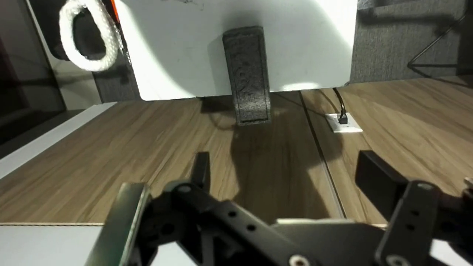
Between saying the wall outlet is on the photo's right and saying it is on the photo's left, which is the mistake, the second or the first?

The second

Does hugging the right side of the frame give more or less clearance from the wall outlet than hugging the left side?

Less

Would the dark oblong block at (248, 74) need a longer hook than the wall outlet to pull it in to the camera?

No

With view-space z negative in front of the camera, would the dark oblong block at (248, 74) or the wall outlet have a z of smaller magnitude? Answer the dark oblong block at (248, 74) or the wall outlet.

The dark oblong block

